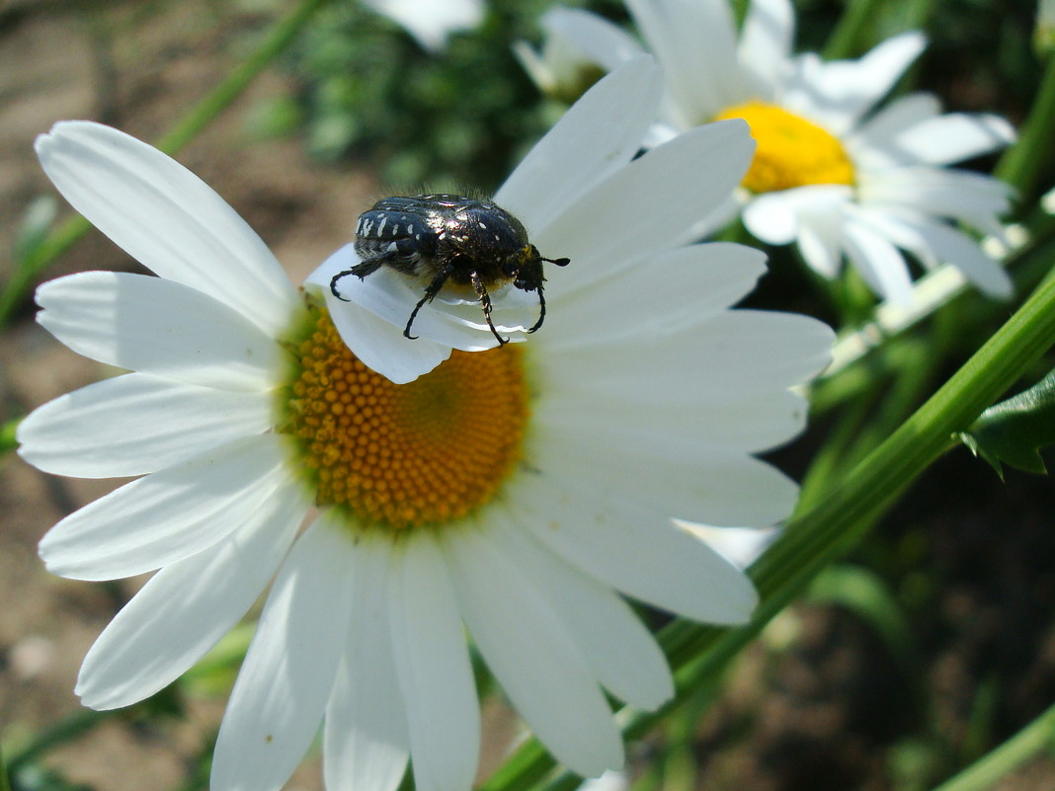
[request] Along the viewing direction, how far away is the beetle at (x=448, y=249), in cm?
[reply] 8.3 centimetres
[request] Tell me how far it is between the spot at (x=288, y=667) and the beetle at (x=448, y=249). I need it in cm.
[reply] 2.5 centimetres
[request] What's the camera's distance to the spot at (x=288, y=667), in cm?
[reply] 8.1 centimetres
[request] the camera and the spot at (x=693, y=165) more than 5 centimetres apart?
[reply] Yes
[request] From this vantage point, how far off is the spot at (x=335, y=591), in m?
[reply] 0.086 metres
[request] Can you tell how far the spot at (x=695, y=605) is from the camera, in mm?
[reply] 84 millimetres
